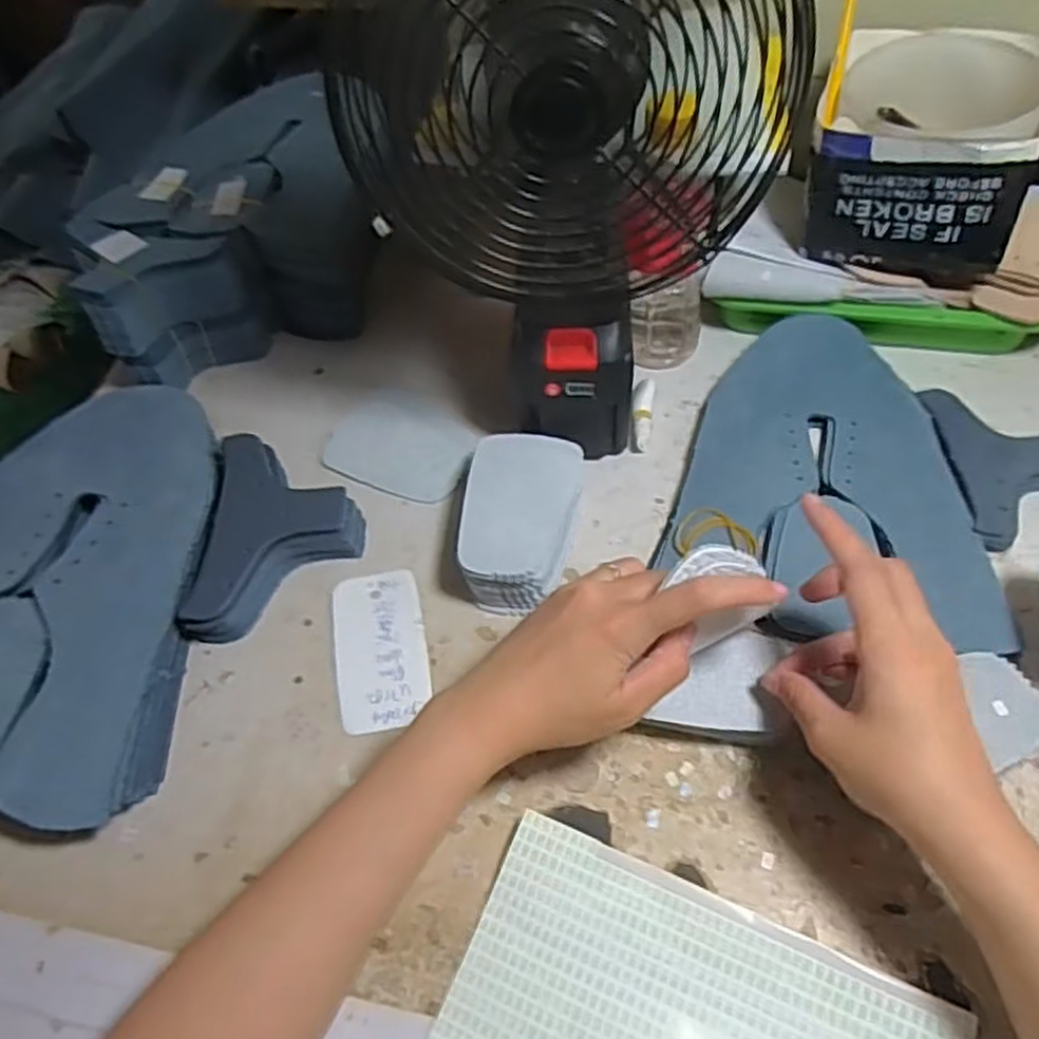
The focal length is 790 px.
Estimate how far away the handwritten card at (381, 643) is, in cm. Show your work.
Endpoints: (371, 574), (391, 730)
True span ≈ 9.2 cm
Span in pixels = √((391 - 371)² + (730 - 574)²) = 157 px
Depth = focal length · true span / span in pixels = 790 · 9.2 / 157 = 46.3 cm
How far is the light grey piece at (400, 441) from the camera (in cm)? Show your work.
Endpoints: (336, 424), (457, 483)
True span ≈ 9.5 cm
Span in pixels = √((457 - 336)² + (483 - 424)²) = 135 px
Depth = focal length · true span / span in pixels = 790 · 9.5 / 135 = 55.6 cm
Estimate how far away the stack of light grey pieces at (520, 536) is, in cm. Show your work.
Endpoints: (536, 435), (495, 613)
True span ≈ 11.2 cm
Span in pixels = √((536 - 495)² + (613 - 435)²) = 183 px
Depth = focal length · true span / span in pixels = 790 · 11.2 / 183 = 48.3 cm
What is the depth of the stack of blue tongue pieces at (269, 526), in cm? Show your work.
Endpoints: (256, 437), (203, 644)
True span ≈ 13.4 cm
Span in pixels = √((256 - 203)² + (644 - 437)²) = 214 px
Depth = focal length · true span / span in pixels = 790 · 13.4 / 214 = 49.5 cm
